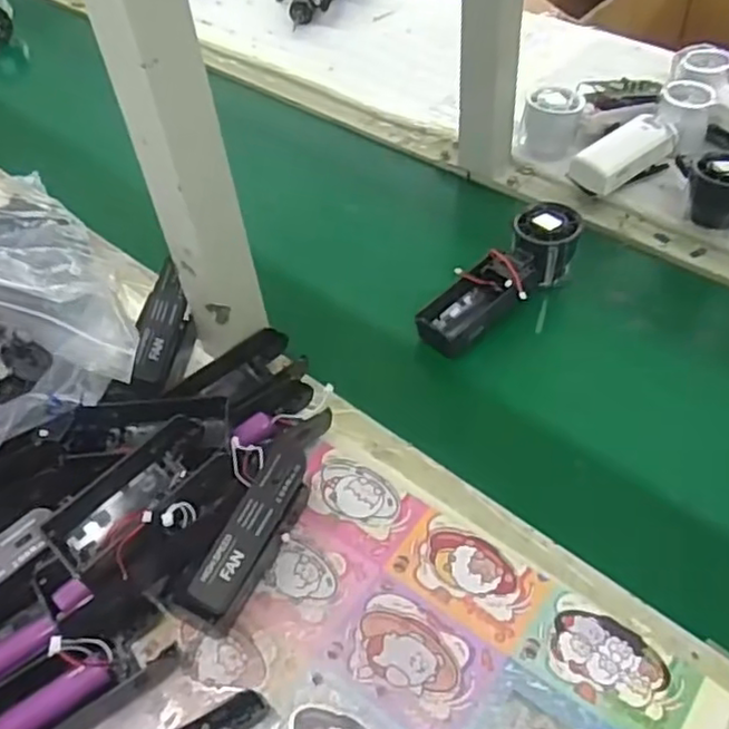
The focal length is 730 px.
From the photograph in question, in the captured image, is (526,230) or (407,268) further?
(407,268)

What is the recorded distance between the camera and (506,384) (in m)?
0.60

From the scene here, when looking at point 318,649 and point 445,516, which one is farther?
point 445,516

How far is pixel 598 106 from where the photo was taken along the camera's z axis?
0.73 metres

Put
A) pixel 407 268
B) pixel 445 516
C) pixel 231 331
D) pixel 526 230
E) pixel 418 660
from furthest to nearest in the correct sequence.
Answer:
pixel 407 268
pixel 526 230
pixel 231 331
pixel 445 516
pixel 418 660

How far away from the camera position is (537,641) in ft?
1.37

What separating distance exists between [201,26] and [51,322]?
65.0 cm

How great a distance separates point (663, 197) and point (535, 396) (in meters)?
0.24

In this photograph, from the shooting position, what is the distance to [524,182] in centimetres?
72.2

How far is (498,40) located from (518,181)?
14.0 cm

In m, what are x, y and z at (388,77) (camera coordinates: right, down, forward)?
(0.028, -0.340, 0.863)

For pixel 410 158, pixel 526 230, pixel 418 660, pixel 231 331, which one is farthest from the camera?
pixel 410 158

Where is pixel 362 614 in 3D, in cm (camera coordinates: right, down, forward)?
(-0.1, 15.0, 43.8)

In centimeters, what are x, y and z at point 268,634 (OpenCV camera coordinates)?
(-5.8, 16.2, 43.6)

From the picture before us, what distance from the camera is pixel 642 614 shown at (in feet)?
1.42

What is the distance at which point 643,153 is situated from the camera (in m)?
0.67

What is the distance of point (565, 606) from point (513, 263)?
0.28m

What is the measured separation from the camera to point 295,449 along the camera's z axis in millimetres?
442

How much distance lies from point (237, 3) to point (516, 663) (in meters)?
0.95

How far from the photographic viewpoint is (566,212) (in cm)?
61.5

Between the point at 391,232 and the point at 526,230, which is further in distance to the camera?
the point at 391,232

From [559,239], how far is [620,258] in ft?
0.44

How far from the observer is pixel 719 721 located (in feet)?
1.25
